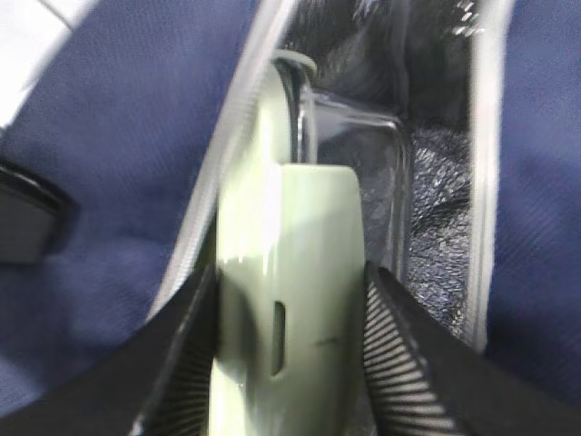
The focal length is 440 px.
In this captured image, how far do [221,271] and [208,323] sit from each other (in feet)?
0.056

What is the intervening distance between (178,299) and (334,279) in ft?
0.116

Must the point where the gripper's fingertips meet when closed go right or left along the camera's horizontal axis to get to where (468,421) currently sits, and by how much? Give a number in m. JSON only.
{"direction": "right", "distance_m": 0.024}

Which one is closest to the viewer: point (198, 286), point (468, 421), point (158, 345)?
point (468, 421)

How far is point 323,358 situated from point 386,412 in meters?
0.017

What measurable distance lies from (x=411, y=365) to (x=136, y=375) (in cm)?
4.5

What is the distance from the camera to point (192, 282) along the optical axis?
0.103 meters

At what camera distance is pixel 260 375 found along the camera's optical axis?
9.9cm

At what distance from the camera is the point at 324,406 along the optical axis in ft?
0.335

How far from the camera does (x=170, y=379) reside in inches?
2.84

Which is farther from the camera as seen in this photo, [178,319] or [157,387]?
[178,319]

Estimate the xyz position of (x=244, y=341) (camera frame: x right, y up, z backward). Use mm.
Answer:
(-11, -33, -103)

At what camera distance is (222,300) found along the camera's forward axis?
113 mm

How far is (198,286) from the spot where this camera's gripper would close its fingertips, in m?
0.029

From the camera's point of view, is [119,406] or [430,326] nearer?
[119,406]

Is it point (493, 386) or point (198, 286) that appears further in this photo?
point (198, 286)

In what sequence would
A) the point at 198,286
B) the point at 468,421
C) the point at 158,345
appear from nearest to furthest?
the point at 468,421 < the point at 158,345 < the point at 198,286

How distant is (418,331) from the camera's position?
8.4cm

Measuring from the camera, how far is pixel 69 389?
67 millimetres

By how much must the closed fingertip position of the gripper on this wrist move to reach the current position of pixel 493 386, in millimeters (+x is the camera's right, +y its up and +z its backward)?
(31, -2, 54)

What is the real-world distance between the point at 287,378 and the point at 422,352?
0.034 metres

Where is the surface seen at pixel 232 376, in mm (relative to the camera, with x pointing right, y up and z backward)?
(-14, -42, -107)

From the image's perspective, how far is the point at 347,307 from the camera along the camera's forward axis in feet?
0.349

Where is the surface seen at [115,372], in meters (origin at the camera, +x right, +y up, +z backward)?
(-0.028, -0.027, -0.071)

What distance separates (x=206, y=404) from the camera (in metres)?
0.103
